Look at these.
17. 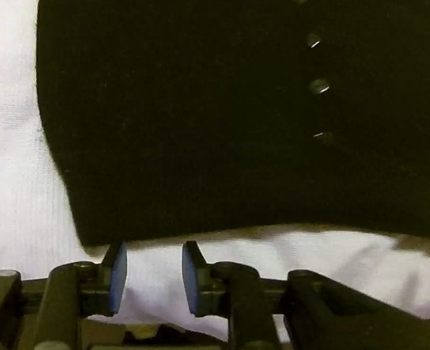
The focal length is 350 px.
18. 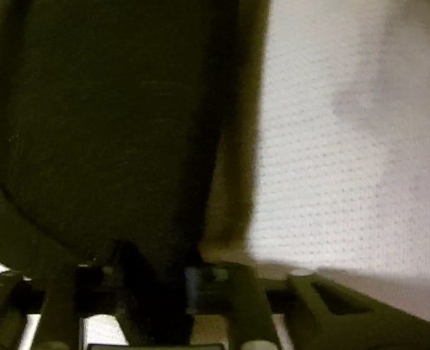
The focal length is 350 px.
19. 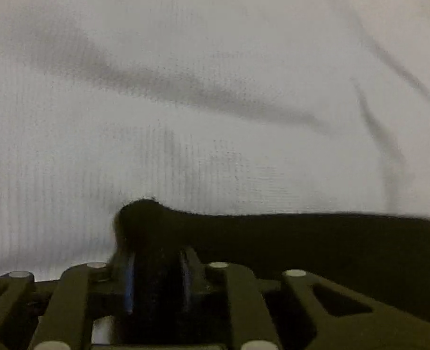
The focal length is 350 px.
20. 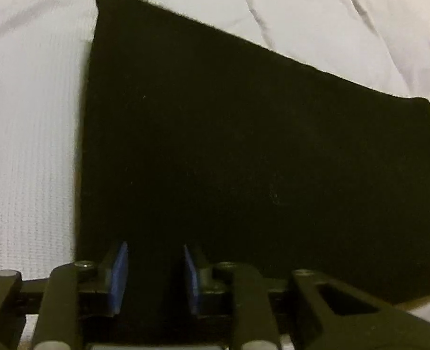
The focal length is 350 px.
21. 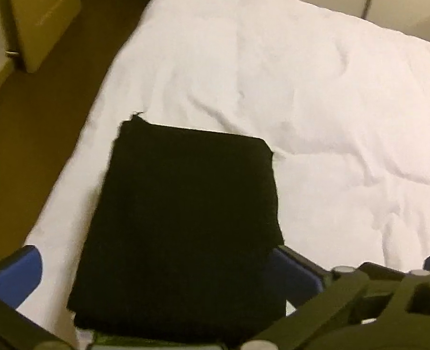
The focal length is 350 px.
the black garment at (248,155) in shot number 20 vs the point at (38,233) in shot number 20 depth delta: 5.1cm
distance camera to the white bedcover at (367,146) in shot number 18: 12.3cm
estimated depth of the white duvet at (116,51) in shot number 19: 18.4cm
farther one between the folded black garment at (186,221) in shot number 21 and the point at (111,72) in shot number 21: The point at (111,72) in shot number 21
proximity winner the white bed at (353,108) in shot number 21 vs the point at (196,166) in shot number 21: The point at (196,166) in shot number 21
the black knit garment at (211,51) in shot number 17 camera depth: 23.6cm
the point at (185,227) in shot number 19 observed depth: 15.5cm
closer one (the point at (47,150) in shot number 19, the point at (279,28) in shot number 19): The point at (47,150) in shot number 19
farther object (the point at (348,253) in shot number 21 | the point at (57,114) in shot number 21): The point at (57,114) in shot number 21
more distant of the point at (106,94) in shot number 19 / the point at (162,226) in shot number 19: The point at (106,94) in shot number 19
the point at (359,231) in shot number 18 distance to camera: 12.2cm
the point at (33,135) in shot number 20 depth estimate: 18.9cm
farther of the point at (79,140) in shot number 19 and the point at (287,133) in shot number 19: The point at (287,133) in shot number 19
